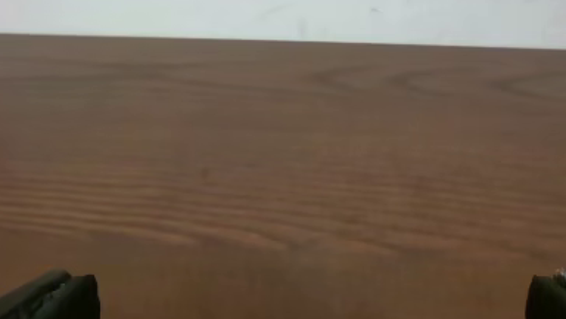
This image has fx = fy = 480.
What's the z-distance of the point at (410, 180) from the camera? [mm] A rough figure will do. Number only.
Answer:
376
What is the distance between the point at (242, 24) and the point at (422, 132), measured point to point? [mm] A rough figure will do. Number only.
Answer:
286
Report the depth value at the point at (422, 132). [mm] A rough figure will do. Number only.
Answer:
432
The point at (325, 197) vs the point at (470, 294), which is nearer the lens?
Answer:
point at (470, 294)
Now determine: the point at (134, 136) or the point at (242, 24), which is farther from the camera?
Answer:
point at (242, 24)
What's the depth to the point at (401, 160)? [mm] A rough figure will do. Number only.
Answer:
398
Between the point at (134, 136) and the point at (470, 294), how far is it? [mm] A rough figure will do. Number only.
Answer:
308
